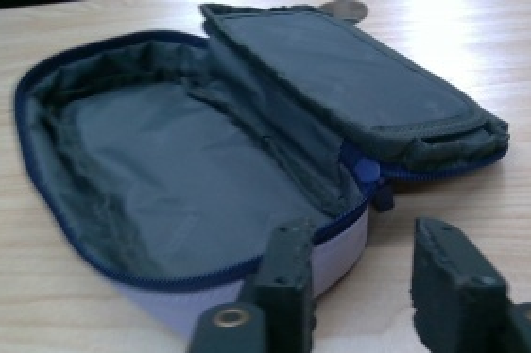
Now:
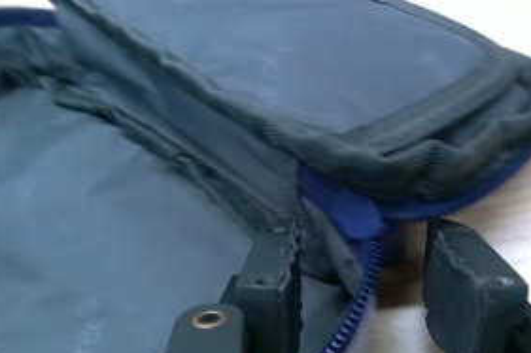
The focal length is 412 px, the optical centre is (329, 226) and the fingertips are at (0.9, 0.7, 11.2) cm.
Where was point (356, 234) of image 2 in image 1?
[365, 180]
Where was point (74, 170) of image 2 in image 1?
[193, 134]
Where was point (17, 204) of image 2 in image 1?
[153, 146]
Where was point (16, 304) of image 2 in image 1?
[147, 197]
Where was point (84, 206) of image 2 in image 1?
[196, 155]
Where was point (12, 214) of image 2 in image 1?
[149, 151]
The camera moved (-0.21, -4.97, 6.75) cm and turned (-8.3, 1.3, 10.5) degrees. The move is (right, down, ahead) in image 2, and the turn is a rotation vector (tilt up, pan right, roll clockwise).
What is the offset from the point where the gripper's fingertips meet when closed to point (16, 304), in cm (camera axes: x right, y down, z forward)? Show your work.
Same point in image 1: (147, 197)
Lens distortion: small
With the camera's turn undone = (147, 197) rotated by (8.3, -1.3, -10.5) degrees = (125, 171)
Shift in y = 171 - 304 = -133 px
Pixels from centre = 171 - 226 = -55 px
Depth = (focal length × move down - pixels from centre × move ahead) / shift = (412 × (-4.97) - (-55) × 6.75) / (-133) = (-2047.64 - (-371.25)) / (-133) = -1676.39 / (-133) = 12.6 cm
Right of the camera = (x - centre x) × depth / focal length = (16 - 329) × 12.6 / 412 = -9.6 cm
Down from the camera = (y - centre y) × depth / focal length = (304 - 226) × 12.6 / 412 = 2.4 cm
From the fingertips = (right, down, depth) - fingertips = (-9.6, 2.4, 12.6) - (0.9, 0.7, 11.2) = (-10.5, 1.7, 1.4) cm
If I closed now, would that point be between the fingertips? no
